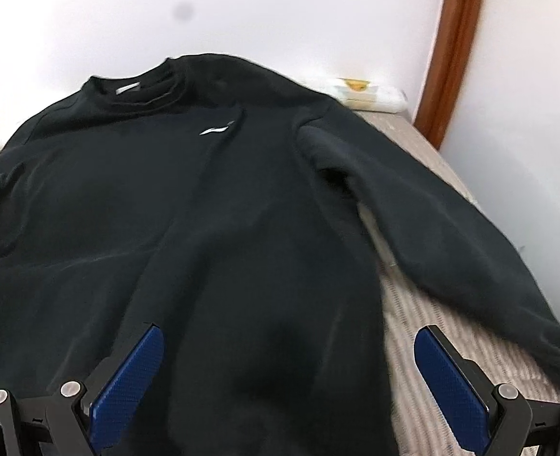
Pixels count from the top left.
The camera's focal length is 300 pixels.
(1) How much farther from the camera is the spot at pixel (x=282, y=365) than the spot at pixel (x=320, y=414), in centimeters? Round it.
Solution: 2 cm.
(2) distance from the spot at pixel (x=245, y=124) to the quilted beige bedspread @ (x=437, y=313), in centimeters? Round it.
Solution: 32 cm.
